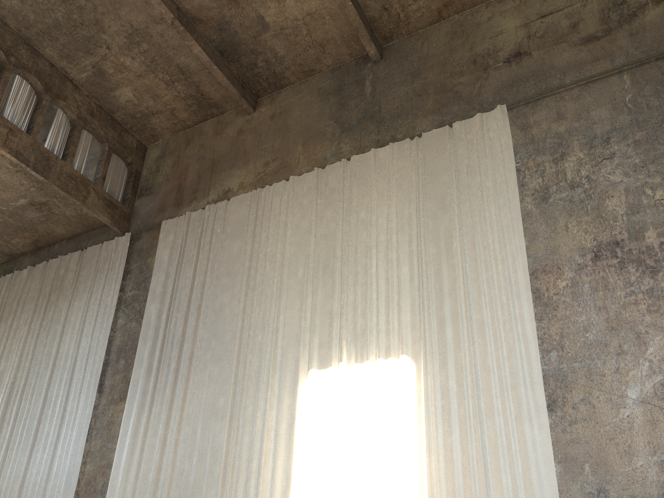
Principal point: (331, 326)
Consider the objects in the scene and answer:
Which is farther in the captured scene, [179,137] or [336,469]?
[179,137]

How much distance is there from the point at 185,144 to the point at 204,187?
6.10 ft

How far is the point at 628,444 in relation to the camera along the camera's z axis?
22.4ft

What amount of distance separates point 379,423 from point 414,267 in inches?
102

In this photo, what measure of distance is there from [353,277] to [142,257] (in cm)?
584

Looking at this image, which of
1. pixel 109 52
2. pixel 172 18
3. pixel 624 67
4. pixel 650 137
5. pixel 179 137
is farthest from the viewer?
pixel 179 137

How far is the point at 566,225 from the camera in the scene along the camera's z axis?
8.32m

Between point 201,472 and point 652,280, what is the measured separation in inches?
289

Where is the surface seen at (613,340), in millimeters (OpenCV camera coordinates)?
(3642, 190, 7366)

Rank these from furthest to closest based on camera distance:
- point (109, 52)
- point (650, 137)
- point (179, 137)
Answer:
point (179, 137) → point (109, 52) → point (650, 137)

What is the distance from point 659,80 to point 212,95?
9.17 m

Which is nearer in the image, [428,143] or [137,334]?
[428,143]

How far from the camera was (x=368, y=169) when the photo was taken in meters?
10.5

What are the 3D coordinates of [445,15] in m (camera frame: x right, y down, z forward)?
(2.24, -6.12, 11.23)

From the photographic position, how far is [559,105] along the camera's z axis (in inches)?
363

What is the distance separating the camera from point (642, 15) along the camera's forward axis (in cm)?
913

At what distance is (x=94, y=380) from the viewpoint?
38.9 feet

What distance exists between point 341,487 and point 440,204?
4767 millimetres

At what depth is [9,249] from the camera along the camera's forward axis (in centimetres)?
1552

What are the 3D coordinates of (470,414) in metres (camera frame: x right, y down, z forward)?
(1.87, 1.19, 7.71)

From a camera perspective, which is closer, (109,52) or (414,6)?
(414,6)

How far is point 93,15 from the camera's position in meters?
11.5

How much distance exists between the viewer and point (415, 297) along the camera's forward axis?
8894mm
